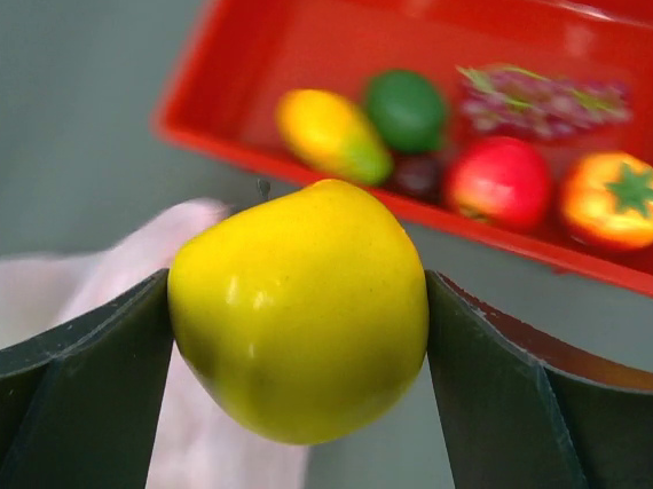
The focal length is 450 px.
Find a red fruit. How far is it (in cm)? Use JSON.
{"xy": [498, 181], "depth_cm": 33.9}
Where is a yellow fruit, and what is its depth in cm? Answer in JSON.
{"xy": [300, 283], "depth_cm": 11.3}
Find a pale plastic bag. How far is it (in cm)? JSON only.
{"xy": [50, 293], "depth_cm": 39.7}
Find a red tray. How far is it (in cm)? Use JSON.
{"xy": [348, 37], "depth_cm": 46.2}
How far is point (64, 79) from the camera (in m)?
0.494
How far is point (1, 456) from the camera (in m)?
0.062
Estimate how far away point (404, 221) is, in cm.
41.5
